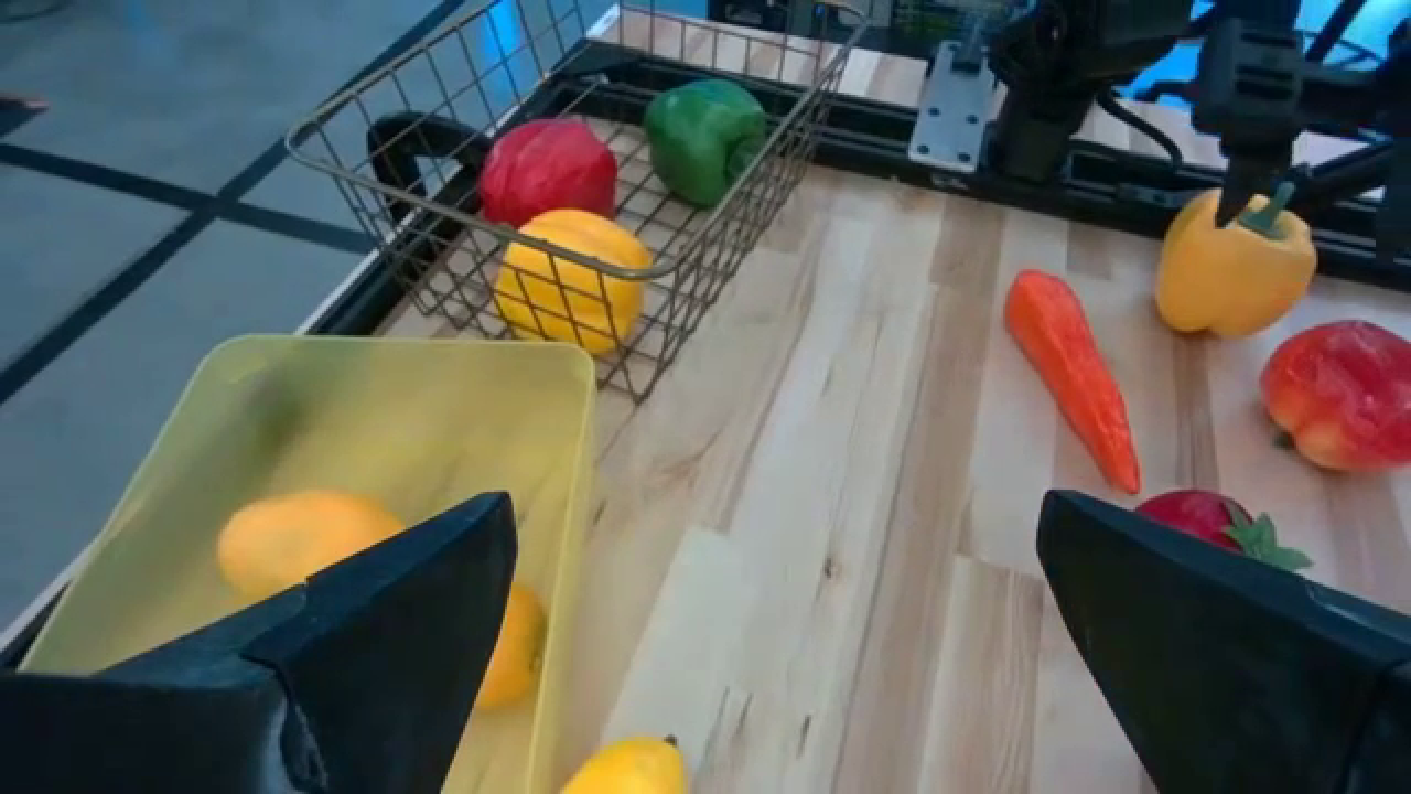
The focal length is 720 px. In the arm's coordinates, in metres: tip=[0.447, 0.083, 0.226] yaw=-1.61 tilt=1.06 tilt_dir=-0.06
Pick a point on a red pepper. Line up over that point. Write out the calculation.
Red pepper: at (552, 166)
Where the gripper would land: below the picture
Error right in the picture ≈ -0.104 m
Error up in the picture ≈ 0.335 m
Picture right, in the arm's axes = (cos(yaw), sin(yaw)) = (cos(-1.61), sin(-1.61)) = (-0.039, -0.999)
Picture up, in the arm's axes = (-sin(yaw), cos(yaw)) = (0.999, -0.039)
Move = error right × picture right + error up × picture up = -0.104 × (-0.039, -0.999) + 0.335 × (0.999, -0.039) = (0.339, 0.091) m
Goal = tip + move = (0.447, 0.083) + (0.339, 0.091) = (0.786, 0.174) m
Length of the move = √(0.339² + 0.091²) = 0.351 m
Lined up to begin with (within 0.02 m)? 0.351 ≥ 0.02, so no
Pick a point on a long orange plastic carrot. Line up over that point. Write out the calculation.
Long orange plastic carrot: at (1046, 320)
Where the gripper would land: below the picture
Error right in the picture ≈ 0.189 m
Error up in the picture ≈ 0.252 m
Picture right, in the arm's axes = (cos(yaw), sin(yaw)) = (cos(-1.61), sin(-1.61)) = (-0.039, -0.999)
Picture up, in the arm's axes = (-sin(yaw), cos(yaw)) = (0.999, -0.039)
Move = error right × picture right + error up × picture up = 0.189 × (-0.039, -0.999) + 0.252 × (0.999, -0.039) = (0.244, -0.199) m
Goal = tip + move = (0.447, 0.083) + (0.244, -0.199) = (0.691, -0.116) m
Length of the move = √(0.244² + (-0.199)²) = 0.315 m
Lined up to begin with (within 0.02 m)? 0.315 ≥ 0.02, so no
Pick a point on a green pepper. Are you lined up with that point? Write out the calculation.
Green pepper: at (702, 124)
Where the gripper would land: below the picture
Error right in the picture ≈ -0.013 m
Error up in the picture ≈ 0.386 m
Picture right, in the arm's axes = (cos(yaw), sin(yaw)) = (cos(-1.61), sin(-1.61)) = (-0.039, -0.999)
Picture up, in the arm's axes = (-sin(yaw), cos(yaw)) = (0.999, -0.039)
Move = error right × picture right + error up × picture up = -0.013 × (-0.039, -0.999) + 0.386 × (0.999, -0.039) = (0.386, -0.002) m
Goal = tip + move = (0.447, 0.083) + (0.386, -0.002) = (0.833, 0.081) m
Length of the move = √(0.386² + (-0.002)²) = 0.386 m
Lined up (within 0.02 m)? 0.386 ≥ 0.02, so no
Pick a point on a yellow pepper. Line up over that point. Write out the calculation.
Yellow pepper: at (1237, 267)
Where the gripper would land: below the picture
Error right in the picture ≈ 0.290 m
Error up in the picture ≈ 0.263 m
Picture right, in the arm's axes = (cos(yaw), sin(yaw)) = (cos(-1.61), sin(-1.61)) = (-0.039, -0.999)
Picture up, in the arm's axes = (-sin(yaw), cos(yaw)) = (0.999, -0.039)
Move = error right × picture right + error up × picture up = 0.290 × (-0.039, -0.999) + 0.263 × (0.999, -0.039) = (0.251, -0.300) m
Goal = tip + move = (0.447, 0.083) + (0.251, -0.300) = (0.698, -0.217) m
Length of the move = √(0.251² + (-0.300)²) = 0.391 m
Lined up to begin with (within 0.02 m)? 0.391 ≥ 0.02, so no
